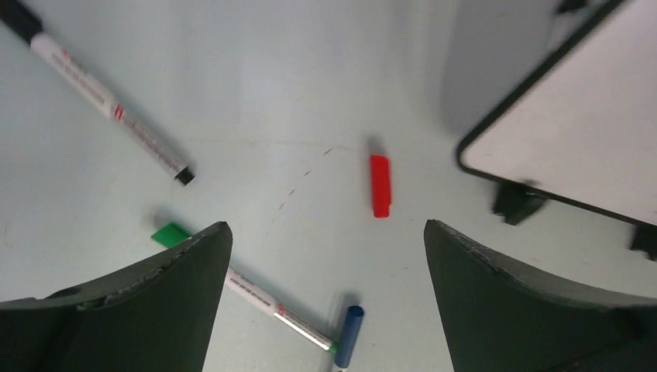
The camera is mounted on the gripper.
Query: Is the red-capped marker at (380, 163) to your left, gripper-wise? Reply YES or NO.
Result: NO
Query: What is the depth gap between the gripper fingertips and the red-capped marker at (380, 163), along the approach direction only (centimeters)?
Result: Approximately 7.1 centimeters.
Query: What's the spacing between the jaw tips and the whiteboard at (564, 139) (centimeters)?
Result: 15.0 centimeters from the fingertips.
